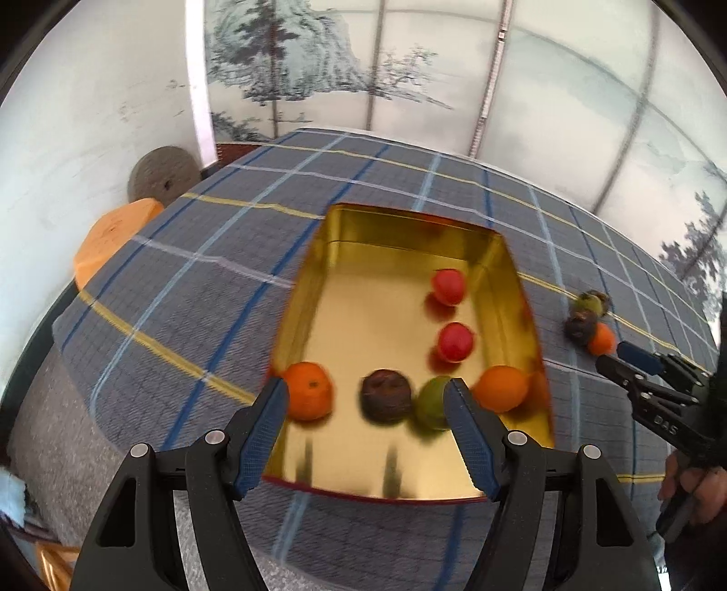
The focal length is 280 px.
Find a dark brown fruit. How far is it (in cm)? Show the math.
Location: (385, 394)
Edges: (360, 396), (411, 396)
Span in the image = 411 − 360 = 51 px
True span ≈ 3.3 cm
Distance = focal length × true span / span in the image = 280 × 3.3 / 51 = 18.1 cm
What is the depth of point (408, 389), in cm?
17.6
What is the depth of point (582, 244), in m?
0.364
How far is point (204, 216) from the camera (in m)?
0.312
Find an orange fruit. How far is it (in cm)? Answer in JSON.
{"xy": [309, 382], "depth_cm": 16.2}
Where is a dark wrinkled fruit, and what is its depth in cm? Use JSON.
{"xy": [579, 327], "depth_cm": 21.8}
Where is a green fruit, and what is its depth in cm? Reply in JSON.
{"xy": [430, 401], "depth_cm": 16.4}
